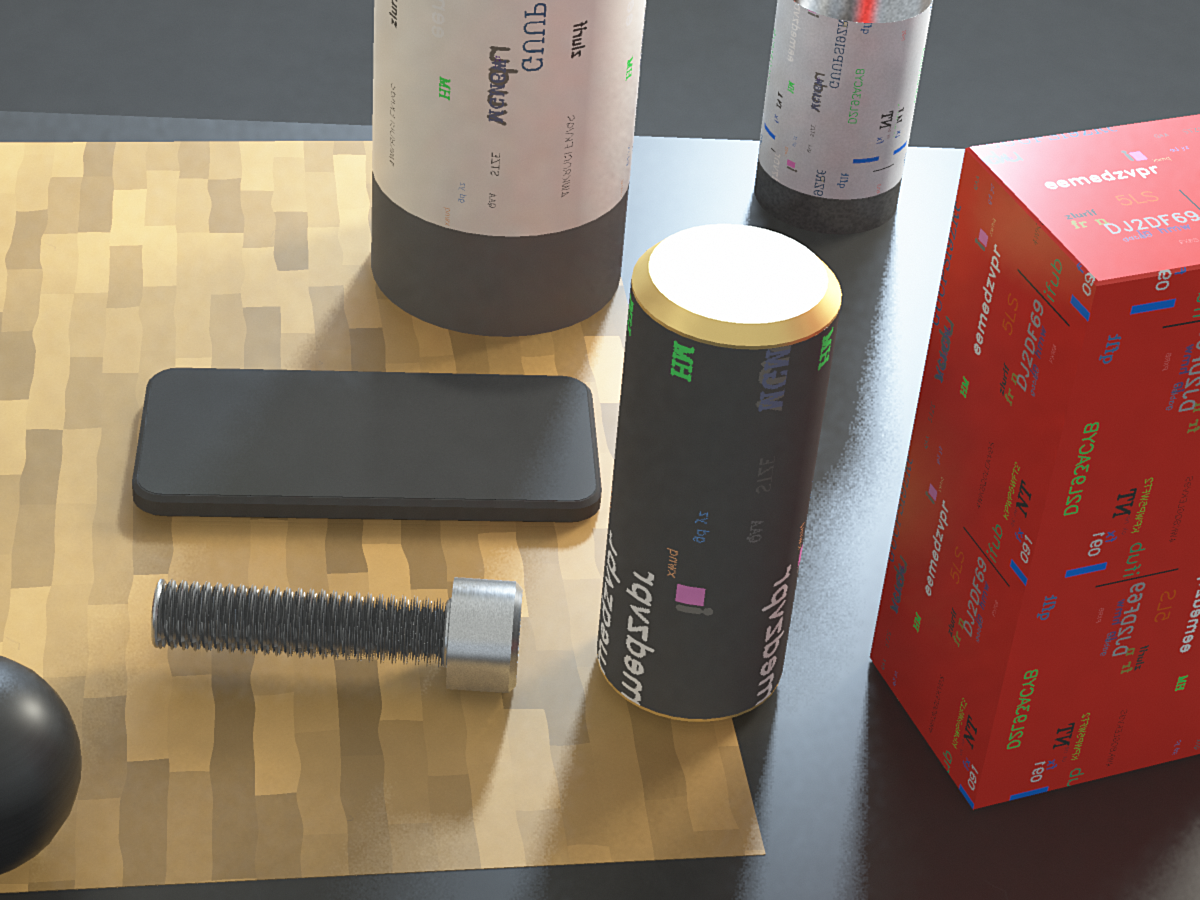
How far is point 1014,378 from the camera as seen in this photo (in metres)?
0.577

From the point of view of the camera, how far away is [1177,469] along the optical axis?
584mm

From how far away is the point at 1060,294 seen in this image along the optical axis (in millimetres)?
551

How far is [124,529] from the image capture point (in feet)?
2.316

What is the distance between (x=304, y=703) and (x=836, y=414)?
218 millimetres

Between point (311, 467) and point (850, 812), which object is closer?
point (850, 812)

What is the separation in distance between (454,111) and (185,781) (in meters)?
0.240

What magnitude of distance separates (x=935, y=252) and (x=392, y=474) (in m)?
0.245

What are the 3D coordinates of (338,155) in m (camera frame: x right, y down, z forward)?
(-0.098, -0.110, 0.887)

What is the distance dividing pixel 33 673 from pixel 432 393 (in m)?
0.204

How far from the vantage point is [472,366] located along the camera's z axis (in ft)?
2.574

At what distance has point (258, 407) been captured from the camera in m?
0.745

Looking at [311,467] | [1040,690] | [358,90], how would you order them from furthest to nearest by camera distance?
[358,90]
[311,467]
[1040,690]

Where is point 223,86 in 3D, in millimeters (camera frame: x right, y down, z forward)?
(-418, -404, 2631)

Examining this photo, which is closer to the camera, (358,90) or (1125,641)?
(1125,641)

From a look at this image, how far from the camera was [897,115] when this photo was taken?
2.772 ft

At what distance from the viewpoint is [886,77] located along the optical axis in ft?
2.726

